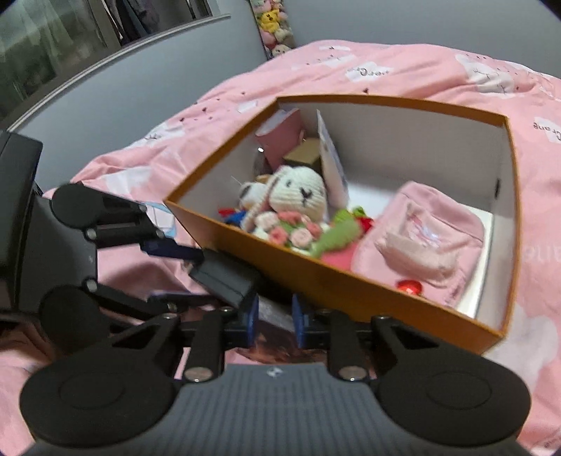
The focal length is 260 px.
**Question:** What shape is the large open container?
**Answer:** Rectangular

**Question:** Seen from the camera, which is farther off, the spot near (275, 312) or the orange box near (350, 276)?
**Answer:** the spot near (275, 312)

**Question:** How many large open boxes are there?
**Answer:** There is one large open box.

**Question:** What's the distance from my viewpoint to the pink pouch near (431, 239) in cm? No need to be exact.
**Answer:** 18 centimetres

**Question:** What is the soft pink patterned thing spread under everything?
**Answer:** It is pink bedding with a printed pattern.

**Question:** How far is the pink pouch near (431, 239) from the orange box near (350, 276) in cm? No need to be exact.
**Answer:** 9 centimetres

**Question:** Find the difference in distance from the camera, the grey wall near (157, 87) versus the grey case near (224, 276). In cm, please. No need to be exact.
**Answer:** 110 centimetres

